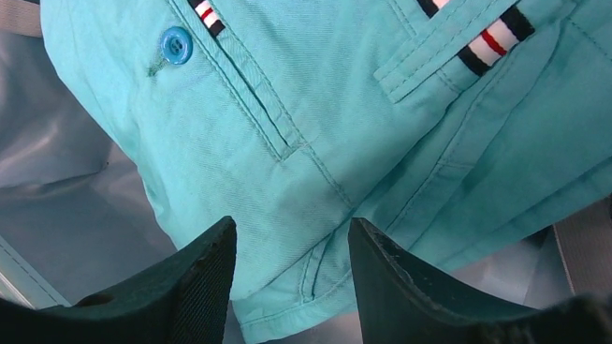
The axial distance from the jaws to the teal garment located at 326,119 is 3 centimetres.
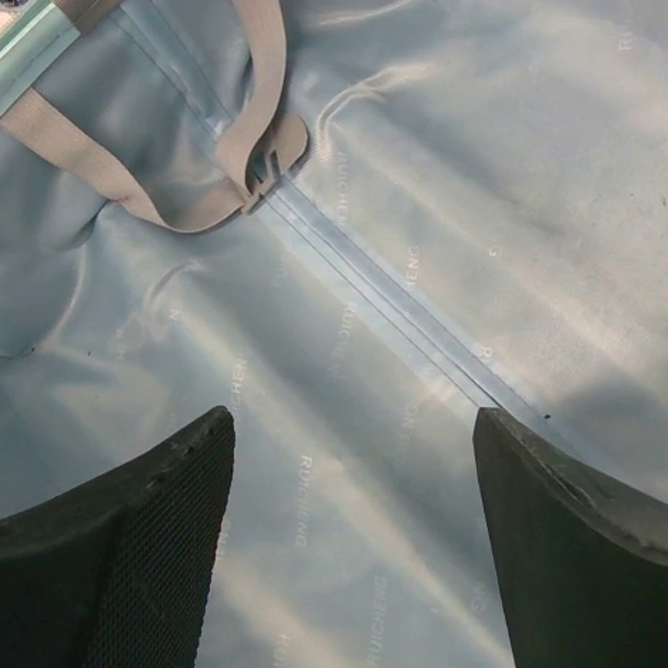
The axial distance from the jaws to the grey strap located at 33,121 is 18 centimetres.
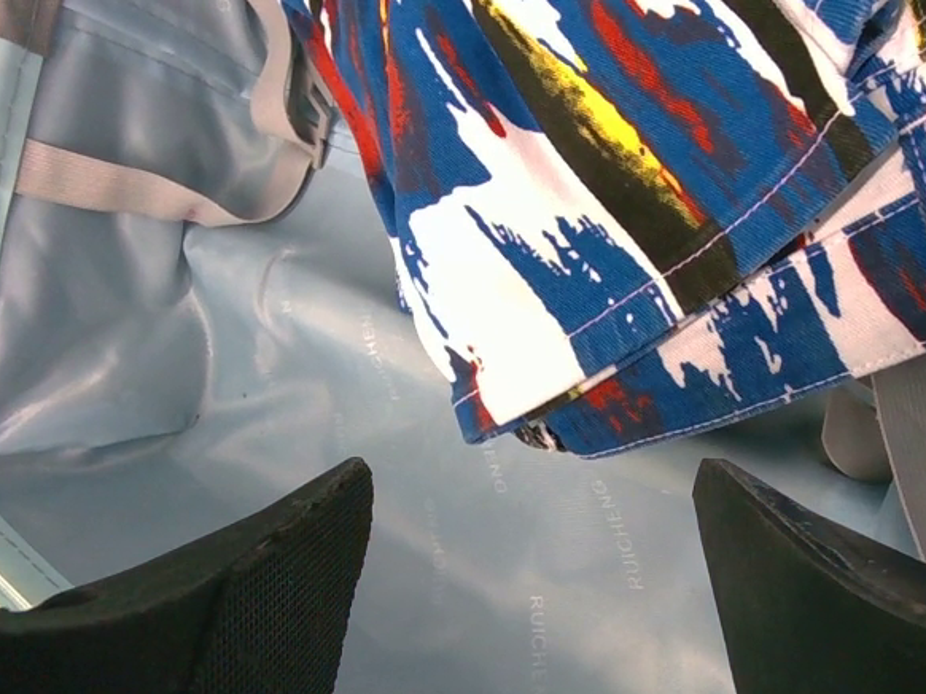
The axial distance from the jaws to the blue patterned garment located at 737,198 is 8 centimetres.
